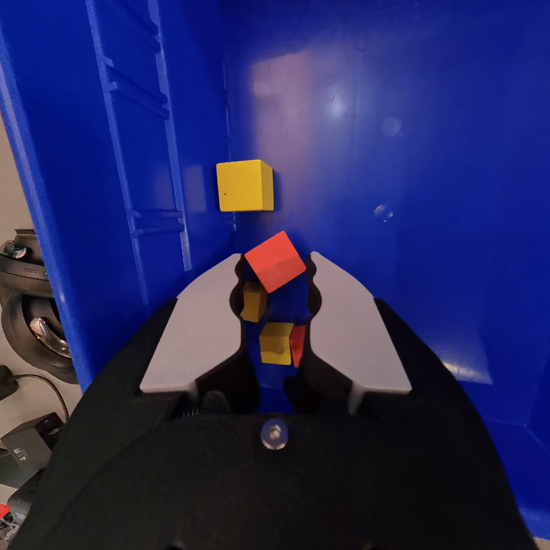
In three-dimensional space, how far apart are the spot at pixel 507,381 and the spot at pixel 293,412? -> Approx. 5.2 inches.
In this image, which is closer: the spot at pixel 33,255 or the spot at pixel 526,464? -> The spot at pixel 526,464.
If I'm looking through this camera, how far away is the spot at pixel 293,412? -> Approx. 6.3 inches.
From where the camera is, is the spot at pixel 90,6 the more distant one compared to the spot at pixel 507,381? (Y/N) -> N.
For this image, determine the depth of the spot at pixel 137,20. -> Approx. 3.3 inches.
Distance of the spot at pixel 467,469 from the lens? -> Approx. 1.9 inches.
